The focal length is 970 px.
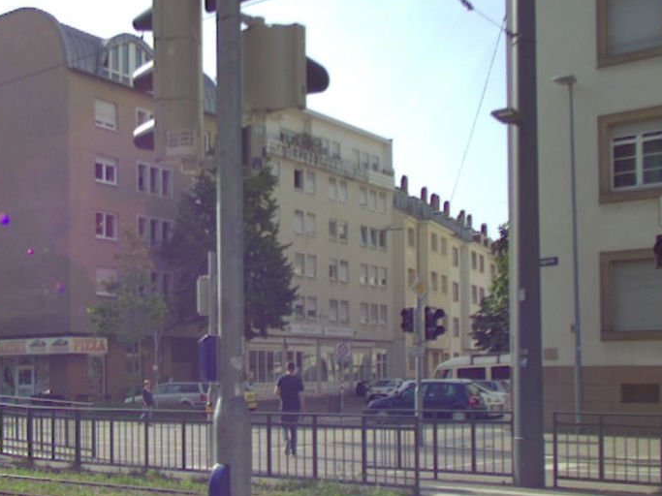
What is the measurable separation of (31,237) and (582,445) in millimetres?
37080

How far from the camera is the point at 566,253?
2518 centimetres

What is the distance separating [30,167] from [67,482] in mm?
35502

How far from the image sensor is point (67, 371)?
150 ft

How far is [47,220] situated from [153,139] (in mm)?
42918

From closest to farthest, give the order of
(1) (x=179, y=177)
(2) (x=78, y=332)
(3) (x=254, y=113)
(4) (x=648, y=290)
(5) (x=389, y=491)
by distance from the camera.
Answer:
(3) (x=254, y=113), (5) (x=389, y=491), (4) (x=648, y=290), (2) (x=78, y=332), (1) (x=179, y=177)

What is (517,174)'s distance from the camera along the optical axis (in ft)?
85.4

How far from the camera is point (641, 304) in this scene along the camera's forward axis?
2442cm

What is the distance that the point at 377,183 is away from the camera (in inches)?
2963

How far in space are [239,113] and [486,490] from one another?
9202 mm

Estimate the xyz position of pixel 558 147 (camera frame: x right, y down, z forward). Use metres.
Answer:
(5.26, -2.27, 25.53)

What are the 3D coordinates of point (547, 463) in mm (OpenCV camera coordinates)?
(3709, 3728, 18059)

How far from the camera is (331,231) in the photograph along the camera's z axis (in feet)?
230

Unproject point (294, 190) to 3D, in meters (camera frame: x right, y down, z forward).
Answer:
(-2.64, -3.71, 65.47)

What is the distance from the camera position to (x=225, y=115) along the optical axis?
4.17 m

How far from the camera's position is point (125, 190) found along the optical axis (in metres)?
48.6

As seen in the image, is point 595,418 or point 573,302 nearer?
point 595,418

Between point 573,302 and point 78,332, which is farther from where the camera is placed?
point 78,332

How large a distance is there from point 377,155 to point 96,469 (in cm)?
6394

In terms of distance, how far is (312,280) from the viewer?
6653 cm

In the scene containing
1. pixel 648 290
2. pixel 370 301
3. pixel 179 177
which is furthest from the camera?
pixel 370 301

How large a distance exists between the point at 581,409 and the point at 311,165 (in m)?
54.8

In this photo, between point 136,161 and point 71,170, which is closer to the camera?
point 71,170
